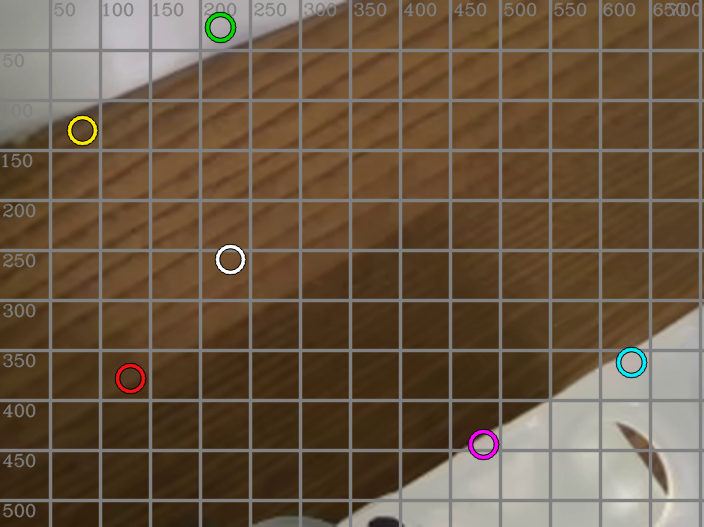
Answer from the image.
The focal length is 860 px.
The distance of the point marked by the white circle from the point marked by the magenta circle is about 0.116 m.
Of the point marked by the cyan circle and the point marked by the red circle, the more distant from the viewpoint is the point marked by the red circle.
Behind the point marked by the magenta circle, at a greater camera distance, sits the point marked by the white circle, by 0.099 m.
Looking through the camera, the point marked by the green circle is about 0.249 m away.
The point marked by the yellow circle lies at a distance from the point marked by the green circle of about 0.050 m.
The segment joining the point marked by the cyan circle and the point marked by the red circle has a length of 0.125 m.
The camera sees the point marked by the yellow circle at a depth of 0.237 m.
